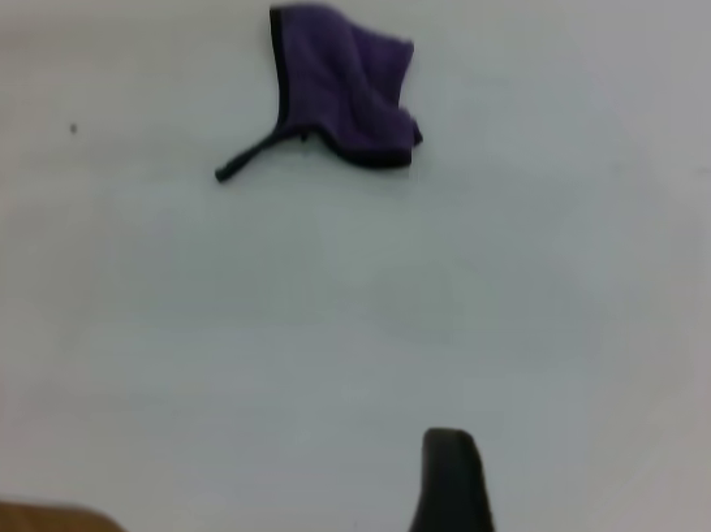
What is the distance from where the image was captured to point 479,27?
597 mm

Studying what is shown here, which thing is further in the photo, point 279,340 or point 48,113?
point 48,113

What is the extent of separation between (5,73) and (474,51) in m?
0.335

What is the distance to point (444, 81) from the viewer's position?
574 millimetres

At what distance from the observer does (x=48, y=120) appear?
0.540 metres

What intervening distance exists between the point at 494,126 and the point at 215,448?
289 millimetres

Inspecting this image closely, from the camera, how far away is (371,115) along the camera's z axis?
0.537 m

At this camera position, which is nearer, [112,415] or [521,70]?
[112,415]

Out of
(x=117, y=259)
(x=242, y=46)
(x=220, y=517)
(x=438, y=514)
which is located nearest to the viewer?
(x=438, y=514)

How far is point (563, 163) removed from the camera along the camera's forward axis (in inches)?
21.63

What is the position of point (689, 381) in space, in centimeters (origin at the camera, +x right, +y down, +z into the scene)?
(20.0, 7.0, 48.6)

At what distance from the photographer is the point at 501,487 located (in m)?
0.452

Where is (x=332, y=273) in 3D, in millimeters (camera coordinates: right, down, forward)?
(-14, 5, 503)

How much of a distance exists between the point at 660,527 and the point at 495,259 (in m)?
0.181

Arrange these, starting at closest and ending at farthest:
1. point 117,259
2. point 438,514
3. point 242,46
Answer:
point 438,514
point 117,259
point 242,46

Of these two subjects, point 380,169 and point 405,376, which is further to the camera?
point 380,169

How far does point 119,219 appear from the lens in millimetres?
510

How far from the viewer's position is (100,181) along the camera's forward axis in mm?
522

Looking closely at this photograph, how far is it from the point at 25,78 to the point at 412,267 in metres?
0.302

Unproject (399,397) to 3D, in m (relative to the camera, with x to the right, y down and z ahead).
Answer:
(0.026, 0.078, 0.470)

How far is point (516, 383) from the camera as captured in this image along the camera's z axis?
0.479m

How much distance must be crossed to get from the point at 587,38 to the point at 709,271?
0.645 feet

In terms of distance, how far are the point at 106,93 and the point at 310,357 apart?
241 millimetres
